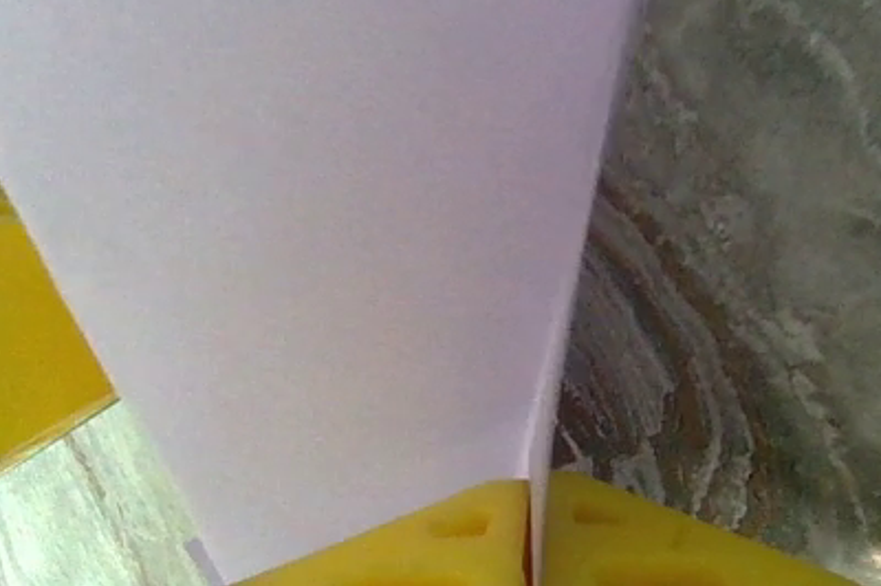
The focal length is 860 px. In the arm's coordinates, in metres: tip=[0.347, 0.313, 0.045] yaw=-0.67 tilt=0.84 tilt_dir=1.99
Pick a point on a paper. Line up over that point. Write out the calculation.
Paper: pixel (272, 1)
Going straight down, the gripper lands at: (667, 449)
Error right in the image ~ -0.035 m
Error up in the image ~ 0.059 m
Image right, in the arm's axes = (cos(yaw), sin(yaw)) = (cos(-0.67), sin(-0.67)) = (0.784, -0.621)
Image up, in the arm's axes = (-sin(yaw), cos(yaw)) = (0.621, 0.784)
Move = error right * image right + error up * image up = -0.035 * (0.784, -0.621) + 0.059 * (0.621, 0.784) = (0.009, 0.068) m
Target = tip + move = (0.347, 0.313) + (0.009, 0.068) = (0.356, 0.381) m
Distance to move = sqrt(0.009**2 + 0.068**2) = 0.069 m
Lined up before the move (within 0.02 m)? 0.069 >= 0.02, so no
